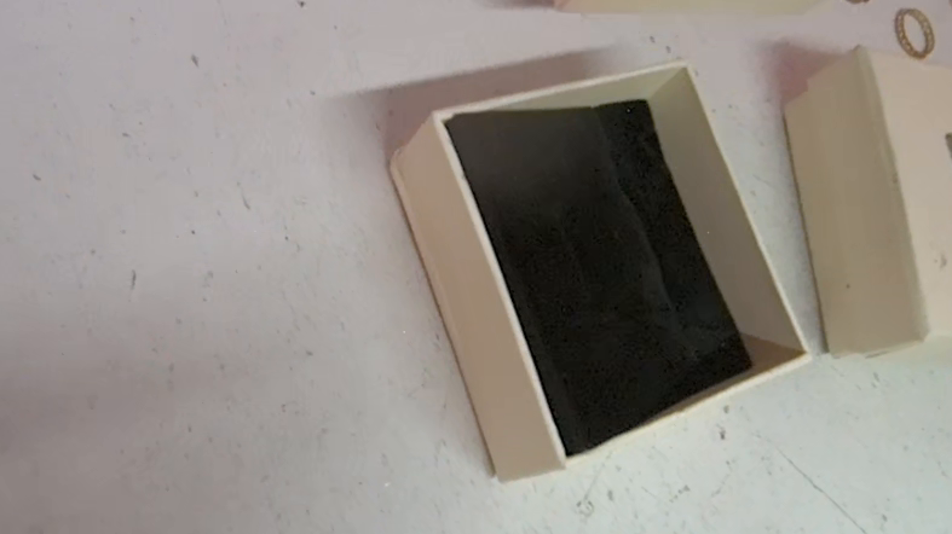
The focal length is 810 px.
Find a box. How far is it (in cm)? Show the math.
Location: (598, 268)
Edge pixels: (517, 94), (657, 423)
Size in pixels = √((657 - 517)² + (423 - 94)²) = 358 px
Physical size ≈ 8.9 cm
Distance from the camera = focal length · physical size / size in pixels = 810 · 8.9 / 358 = 20.1 cm
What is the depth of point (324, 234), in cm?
21.1
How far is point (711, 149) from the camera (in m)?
0.232
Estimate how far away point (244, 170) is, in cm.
20.8
